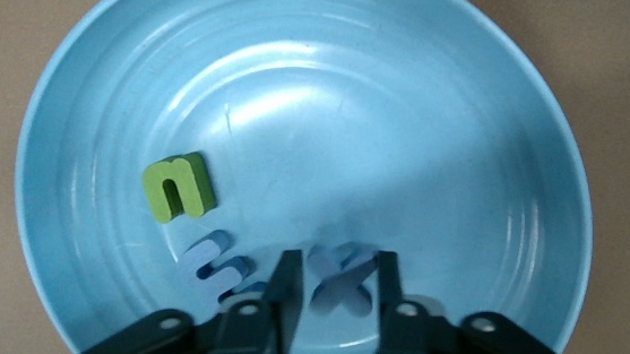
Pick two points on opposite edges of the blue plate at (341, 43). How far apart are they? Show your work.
Real span ~ 18.9 cm
Edge pixels: (16, 166), (583, 166)
Span in the image = 583 - 16 = 567 px
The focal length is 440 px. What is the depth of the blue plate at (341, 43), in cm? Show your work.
Depth = focal length * real span / span in the image = 440 * 18.9 / 567 = 14.7 cm
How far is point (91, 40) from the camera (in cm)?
14.3
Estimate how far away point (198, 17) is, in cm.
15.1
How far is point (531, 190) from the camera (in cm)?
14.9
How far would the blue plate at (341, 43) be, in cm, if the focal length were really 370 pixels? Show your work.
Depth = focal length * real span / span in the image = 370 * 18.9 / 567 = 12.3 cm
